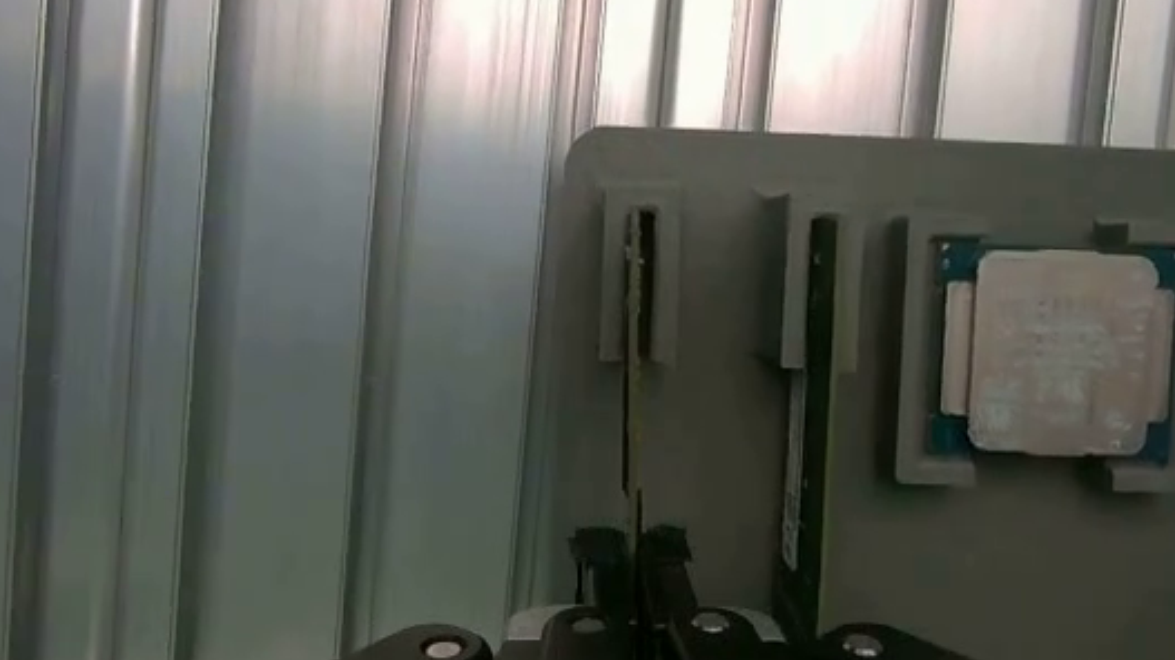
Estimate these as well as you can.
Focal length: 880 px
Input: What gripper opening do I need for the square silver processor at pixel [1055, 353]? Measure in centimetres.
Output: About 4.0cm across.
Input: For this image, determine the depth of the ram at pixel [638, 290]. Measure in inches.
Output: I'd say 6.8in.
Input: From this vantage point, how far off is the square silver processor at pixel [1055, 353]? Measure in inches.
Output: About 7.2in from the camera.
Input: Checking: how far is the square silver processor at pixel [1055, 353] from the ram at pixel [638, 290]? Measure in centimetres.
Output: About 8.9cm apart.
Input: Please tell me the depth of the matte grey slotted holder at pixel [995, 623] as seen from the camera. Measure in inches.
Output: I'd say 7.7in.
